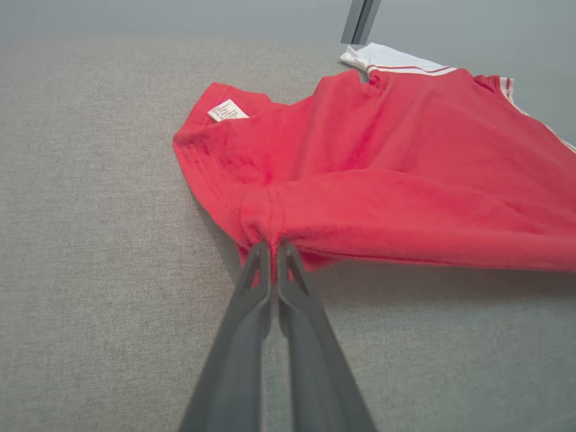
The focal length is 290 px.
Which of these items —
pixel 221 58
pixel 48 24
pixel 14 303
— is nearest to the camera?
pixel 14 303

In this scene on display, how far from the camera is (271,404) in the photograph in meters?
0.15

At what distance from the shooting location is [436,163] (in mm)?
253

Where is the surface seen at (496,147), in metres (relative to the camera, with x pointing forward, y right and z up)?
(0.272, 0.192, 0.063)

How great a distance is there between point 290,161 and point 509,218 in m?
0.16

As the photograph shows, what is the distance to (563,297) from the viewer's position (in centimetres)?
22.6

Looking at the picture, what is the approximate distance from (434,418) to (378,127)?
0.738ft

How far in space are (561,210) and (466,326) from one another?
0.439 ft

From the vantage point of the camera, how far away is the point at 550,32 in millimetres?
782

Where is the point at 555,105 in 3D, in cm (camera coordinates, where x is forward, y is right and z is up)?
(41.5, 37.9, 15.7)

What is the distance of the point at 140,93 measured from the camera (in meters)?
0.27

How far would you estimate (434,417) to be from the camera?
0.542 ft

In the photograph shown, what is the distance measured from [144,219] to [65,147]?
9.8 cm

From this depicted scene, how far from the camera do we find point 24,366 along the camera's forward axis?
5.55 inches

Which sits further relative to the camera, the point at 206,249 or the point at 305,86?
the point at 305,86

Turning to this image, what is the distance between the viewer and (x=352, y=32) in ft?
2.30

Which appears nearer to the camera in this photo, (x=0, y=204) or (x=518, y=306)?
(x=0, y=204)

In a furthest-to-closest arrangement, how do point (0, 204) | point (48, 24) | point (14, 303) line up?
1. point (48, 24)
2. point (0, 204)
3. point (14, 303)

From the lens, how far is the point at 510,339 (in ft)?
0.65

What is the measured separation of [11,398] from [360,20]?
83.1cm

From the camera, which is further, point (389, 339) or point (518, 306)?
point (518, 306)

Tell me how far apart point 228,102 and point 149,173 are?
9.3cm

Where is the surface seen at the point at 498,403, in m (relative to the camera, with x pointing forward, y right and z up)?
(0.174, 0.131, -0.117)
